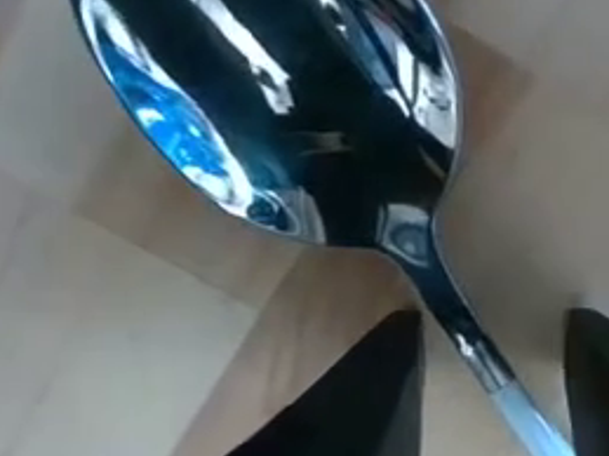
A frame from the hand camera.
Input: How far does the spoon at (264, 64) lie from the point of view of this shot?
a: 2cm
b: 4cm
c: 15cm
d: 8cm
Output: d
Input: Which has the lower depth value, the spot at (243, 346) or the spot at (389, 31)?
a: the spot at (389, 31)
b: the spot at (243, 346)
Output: a
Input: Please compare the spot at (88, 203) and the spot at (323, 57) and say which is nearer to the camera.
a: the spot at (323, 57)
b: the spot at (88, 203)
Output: a
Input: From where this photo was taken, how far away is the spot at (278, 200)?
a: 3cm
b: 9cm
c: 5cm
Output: b
